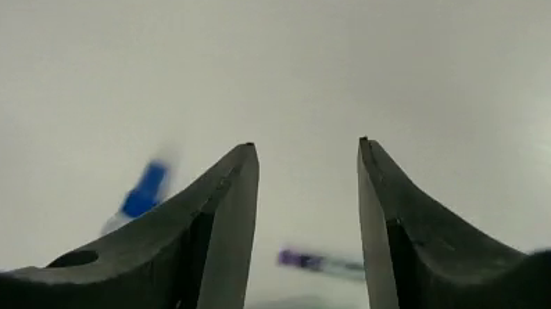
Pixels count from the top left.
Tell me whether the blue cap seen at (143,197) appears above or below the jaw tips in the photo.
Below.
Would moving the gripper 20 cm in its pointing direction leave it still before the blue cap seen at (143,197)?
No.
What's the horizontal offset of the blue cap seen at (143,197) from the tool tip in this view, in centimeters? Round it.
Left: 12 cm.
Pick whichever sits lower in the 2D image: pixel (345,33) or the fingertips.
The fingertips.
